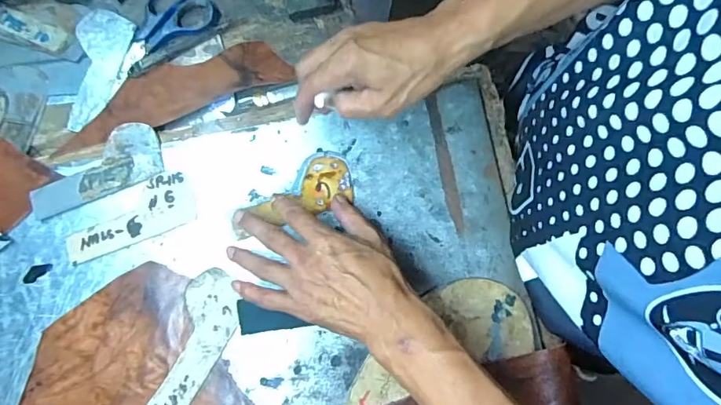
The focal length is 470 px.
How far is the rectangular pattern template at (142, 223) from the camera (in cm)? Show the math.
Endpoints: (66, 244), (194, 189)
True size ≈ 13.2 cm
Size in pixels = √((194 - 66)² + (244 - 189)²) = 139 px
Depth = focal length × true size / size in pixels = 470 × 13.2 / 139 = 44.6 cm
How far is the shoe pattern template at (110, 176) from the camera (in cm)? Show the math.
Endpoints: (30, 194), (161, 142)
True size ≈ 13.5 cm
Size in pixels = √((161 - 30)² + (194 - 142)²) = 141 px
Depth = focal length × true size / size in pixels = 470 × 13.5 / 141 = 45.0 cm
